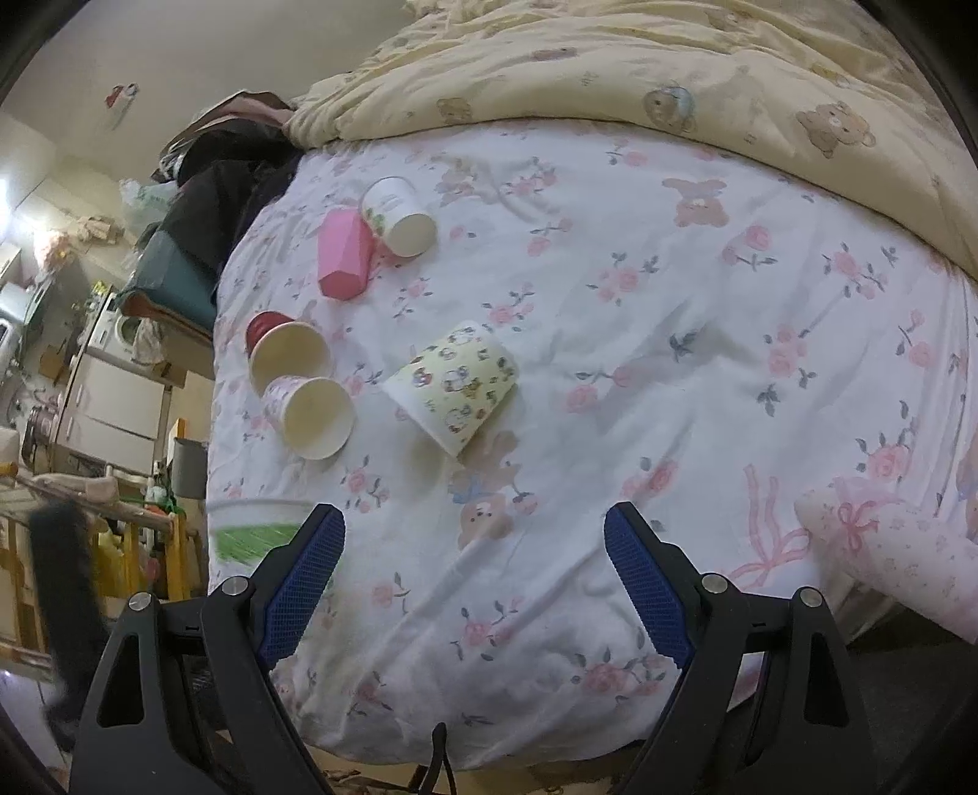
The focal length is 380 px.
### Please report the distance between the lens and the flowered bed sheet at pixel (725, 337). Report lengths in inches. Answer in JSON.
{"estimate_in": 7.4}

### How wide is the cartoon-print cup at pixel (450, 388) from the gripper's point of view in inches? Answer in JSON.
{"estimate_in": 2.7}

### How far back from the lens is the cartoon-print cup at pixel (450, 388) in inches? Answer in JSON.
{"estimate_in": 8.5}

